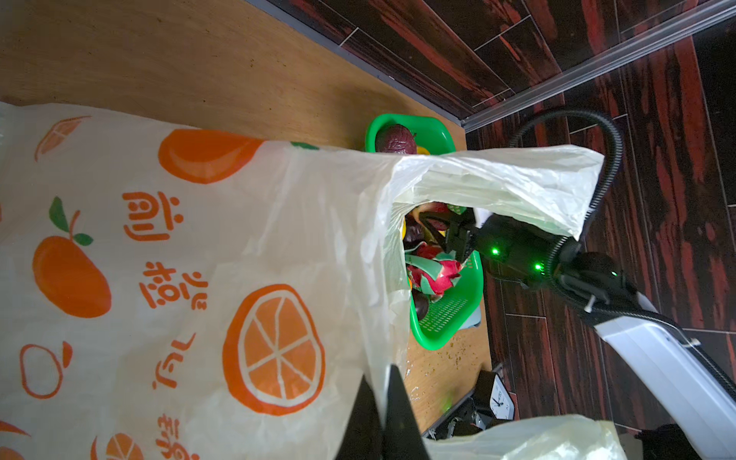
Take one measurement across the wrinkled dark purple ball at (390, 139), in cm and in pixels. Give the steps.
Actual size ~ 6.0 cm
Edge pixels: (375, 139), (414, 139)
Size in pixels = 414 - 375 = 39 px
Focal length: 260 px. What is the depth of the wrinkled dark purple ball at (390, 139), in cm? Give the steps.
Depth = focal length * actual size / size in pixels = 260 * 6.0 / 39 = 40.0 cm
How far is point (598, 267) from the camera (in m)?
0.315
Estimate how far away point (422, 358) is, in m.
0.546
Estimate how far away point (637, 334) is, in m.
0.290
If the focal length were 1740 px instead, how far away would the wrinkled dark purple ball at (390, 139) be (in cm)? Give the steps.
Depth = focal length * actual size / size in pixels = 1740 * 6.0 / 39 = 267.7 cm
